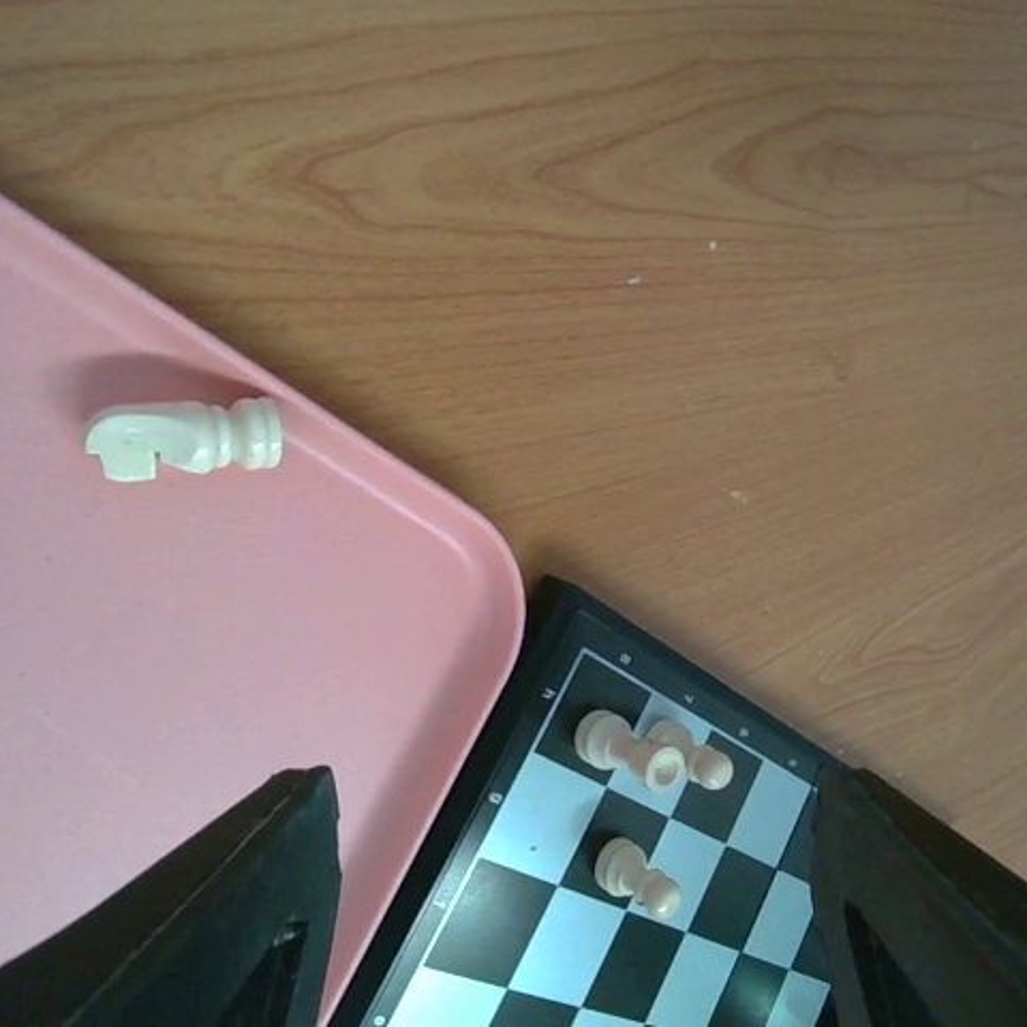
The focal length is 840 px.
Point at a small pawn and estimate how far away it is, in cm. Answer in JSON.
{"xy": [625, 876], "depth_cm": 24.7}
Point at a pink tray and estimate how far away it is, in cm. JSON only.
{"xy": [120, 653], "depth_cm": 18.5}
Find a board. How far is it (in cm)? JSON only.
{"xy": [501, 931], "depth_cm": 23.7}
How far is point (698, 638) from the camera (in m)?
0.29
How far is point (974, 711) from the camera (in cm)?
40.7
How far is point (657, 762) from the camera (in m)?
0.22
